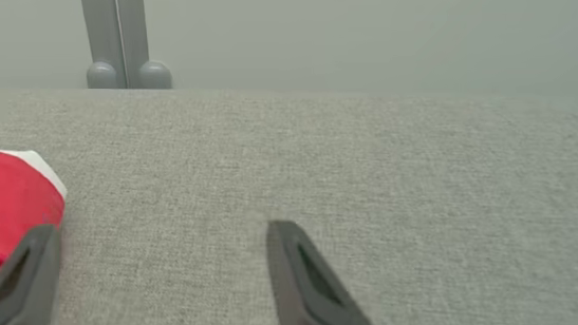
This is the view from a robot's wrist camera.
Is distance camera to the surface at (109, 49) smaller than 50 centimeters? No
